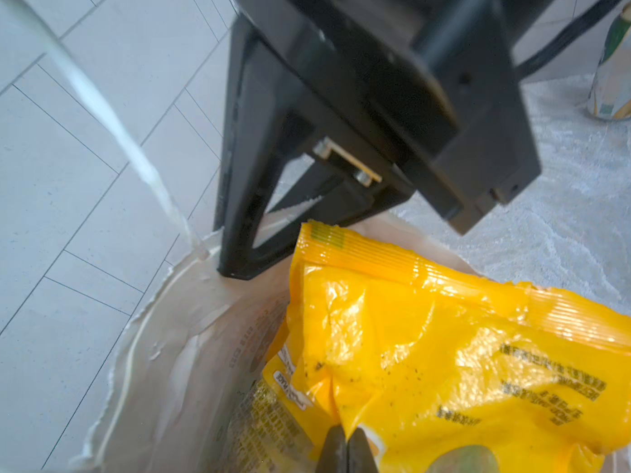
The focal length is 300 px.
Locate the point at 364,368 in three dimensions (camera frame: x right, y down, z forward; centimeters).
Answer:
(1.8, 4.4, 10.3)

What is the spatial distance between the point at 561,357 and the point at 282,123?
122 millimetres

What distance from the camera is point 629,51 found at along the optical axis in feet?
1.11

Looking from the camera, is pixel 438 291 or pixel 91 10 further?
pixel 91 10

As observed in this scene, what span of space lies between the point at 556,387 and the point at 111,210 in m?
0.55

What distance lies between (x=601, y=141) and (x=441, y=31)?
511 mm

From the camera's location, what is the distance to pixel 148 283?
52.7cm

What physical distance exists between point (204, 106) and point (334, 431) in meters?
0.64

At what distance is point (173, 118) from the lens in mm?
565

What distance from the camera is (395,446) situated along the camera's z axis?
0.09 m

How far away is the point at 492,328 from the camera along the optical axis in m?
0.11

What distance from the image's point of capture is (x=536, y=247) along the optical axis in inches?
13.89

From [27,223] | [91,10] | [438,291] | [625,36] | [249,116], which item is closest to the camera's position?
[249,116]

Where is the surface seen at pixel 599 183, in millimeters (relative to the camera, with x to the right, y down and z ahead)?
(363, -62, 364)

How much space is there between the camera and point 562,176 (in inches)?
15.39

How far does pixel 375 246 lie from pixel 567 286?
12.96 inches

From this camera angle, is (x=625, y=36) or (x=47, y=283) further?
(x=47, y=283)

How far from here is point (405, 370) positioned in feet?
0.34

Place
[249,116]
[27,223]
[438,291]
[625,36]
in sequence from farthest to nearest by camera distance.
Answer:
[27,223] > [625,36] > [438,291] > [249,116]

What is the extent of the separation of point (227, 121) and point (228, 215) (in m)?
0.03

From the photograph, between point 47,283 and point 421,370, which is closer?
point 421,370

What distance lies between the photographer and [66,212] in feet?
1.44

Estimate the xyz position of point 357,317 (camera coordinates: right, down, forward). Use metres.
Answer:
(0.016, 0.028, 0.109)
